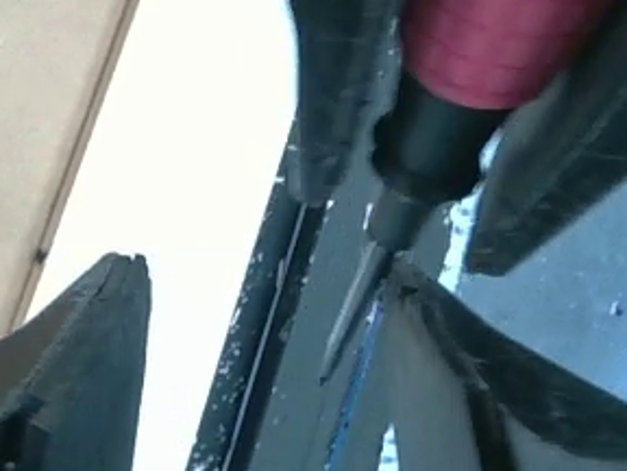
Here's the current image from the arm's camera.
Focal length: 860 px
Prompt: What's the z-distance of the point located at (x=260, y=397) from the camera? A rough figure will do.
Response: Its depth is about 15 in.

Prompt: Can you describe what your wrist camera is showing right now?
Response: Dark gripper fingers surround a tool with a red handle, a black collar and a thin pointed metal tip. The tip points down toward a dark, scuffed surface with long grooves or edges running along it. To the left there is a very bright white area and then a tan surface, and to the right a bluish-grey surface.

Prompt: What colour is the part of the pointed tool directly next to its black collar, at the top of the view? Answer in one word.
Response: Red

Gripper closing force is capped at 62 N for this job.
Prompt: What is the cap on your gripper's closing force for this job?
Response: My gripper's closing force is capped at 62 N.

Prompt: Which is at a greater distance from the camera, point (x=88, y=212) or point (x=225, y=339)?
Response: Point (x=225, y=339) is more distant.

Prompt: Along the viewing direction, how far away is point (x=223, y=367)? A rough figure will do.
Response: About 15 in.

